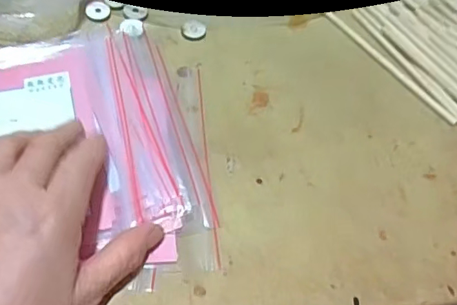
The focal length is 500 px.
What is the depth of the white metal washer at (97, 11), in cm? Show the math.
Opposite edges: (84, 11), (111, 11)
Actual size ≈ 2.1 cm
Size in the image = 111 - 84 = 27 px
Distance from the camera = focal length × actual size / size in the image = 500 × 2.1 / 27 = 38.9 cm
